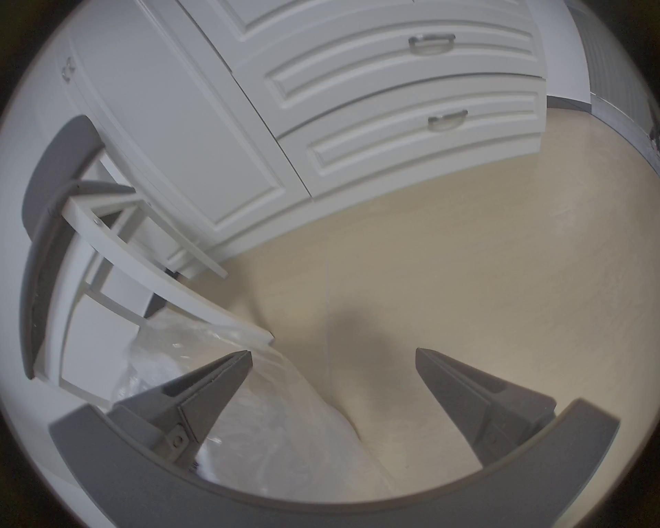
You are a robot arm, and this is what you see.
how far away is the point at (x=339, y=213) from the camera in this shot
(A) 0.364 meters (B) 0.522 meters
(B) 0.522 meters
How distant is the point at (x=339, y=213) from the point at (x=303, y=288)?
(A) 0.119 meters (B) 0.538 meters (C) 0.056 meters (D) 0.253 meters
(D) 0.253 meters
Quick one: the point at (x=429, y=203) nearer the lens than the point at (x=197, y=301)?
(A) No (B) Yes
(A) No
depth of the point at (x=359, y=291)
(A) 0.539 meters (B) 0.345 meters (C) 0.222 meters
(B) 0.345 meters
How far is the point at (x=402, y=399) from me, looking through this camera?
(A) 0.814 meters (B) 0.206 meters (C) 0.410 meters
(B) 0.206 meters
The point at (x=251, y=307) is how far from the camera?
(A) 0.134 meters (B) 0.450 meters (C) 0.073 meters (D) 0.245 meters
(B) 0.450 meters
